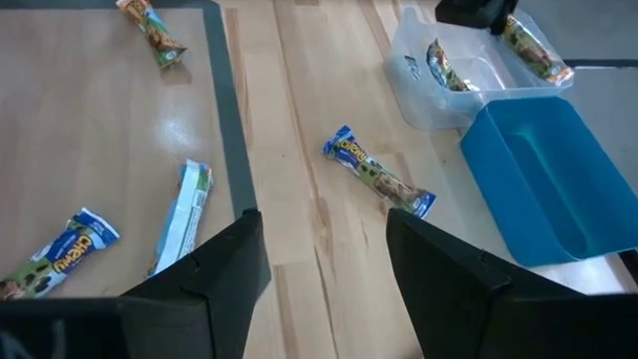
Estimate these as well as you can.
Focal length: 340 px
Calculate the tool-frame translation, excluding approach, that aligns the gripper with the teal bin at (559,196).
31.3 centimeters right, 12.4 centimeters down
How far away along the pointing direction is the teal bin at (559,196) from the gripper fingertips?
~28.8 centimeters
